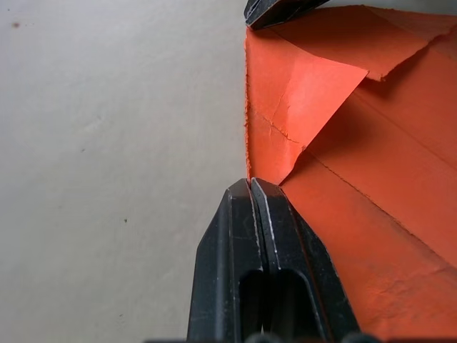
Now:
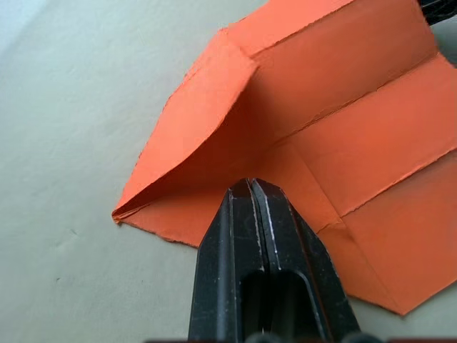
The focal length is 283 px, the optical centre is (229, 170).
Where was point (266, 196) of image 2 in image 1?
on the gripper
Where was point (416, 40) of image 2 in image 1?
out of view
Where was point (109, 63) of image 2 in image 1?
out of view
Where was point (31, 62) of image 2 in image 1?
out of view
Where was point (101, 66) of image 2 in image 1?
out of view
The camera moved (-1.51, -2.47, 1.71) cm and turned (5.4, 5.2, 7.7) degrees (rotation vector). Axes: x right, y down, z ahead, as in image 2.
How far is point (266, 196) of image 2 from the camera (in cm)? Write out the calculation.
Match in image 1: it moves with the camera, so can't triangulate
Depth by eye ≈ 7.7 cm
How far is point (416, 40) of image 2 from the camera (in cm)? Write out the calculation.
Match in image 1: out of view, so can't triangulate
Depth by eye ≈ 11.5 cm
